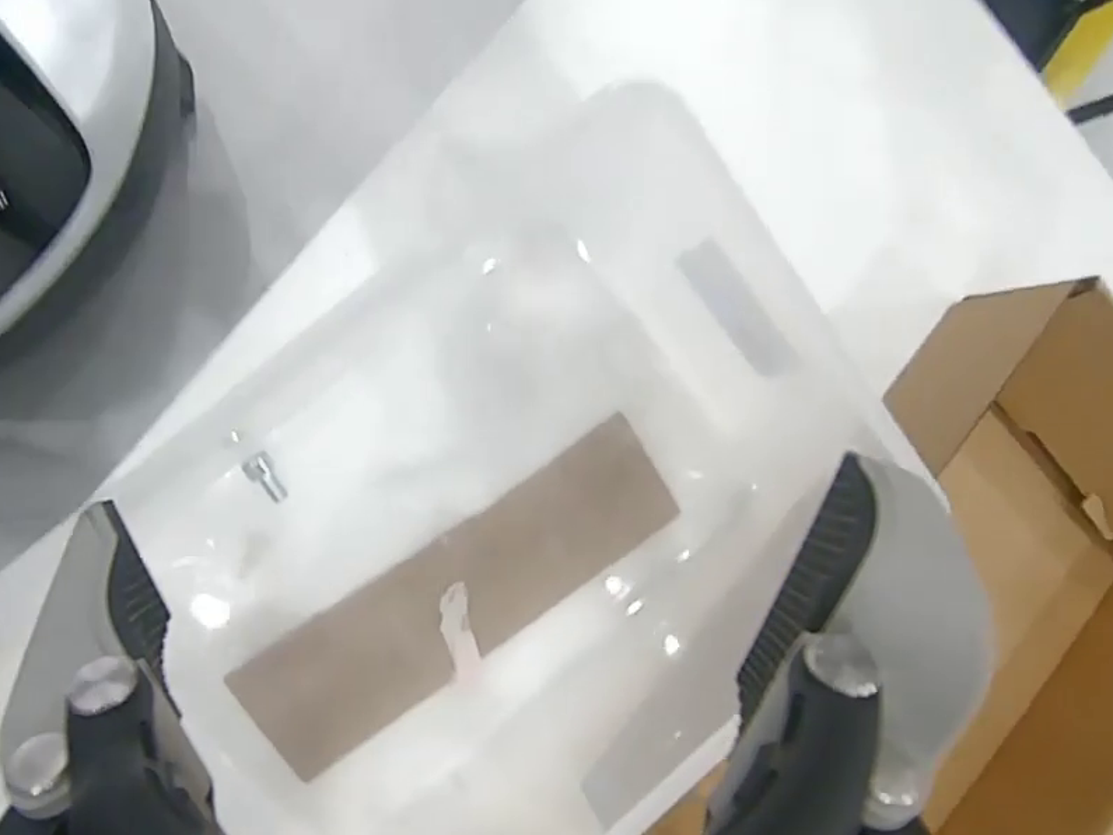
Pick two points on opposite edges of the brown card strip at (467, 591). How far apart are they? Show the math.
True size: about 21.7 cm
Edges: (263, 731), (653, 465)
Size in the image = sqrt((653 - 263)^2 + (731 - 465)^2) = 472 px
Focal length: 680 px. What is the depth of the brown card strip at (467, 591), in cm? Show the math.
Depth = focal length * true size / size in the image = 680 * 21.7 / 472 = 31.3 cm
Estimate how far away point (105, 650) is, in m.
0.09
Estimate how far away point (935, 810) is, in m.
0.37
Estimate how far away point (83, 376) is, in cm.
89.8
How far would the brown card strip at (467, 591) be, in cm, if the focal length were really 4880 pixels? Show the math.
Depth = focal length * true size / size in the image = 4880 * 21.7 / 472 = 224.4 cm
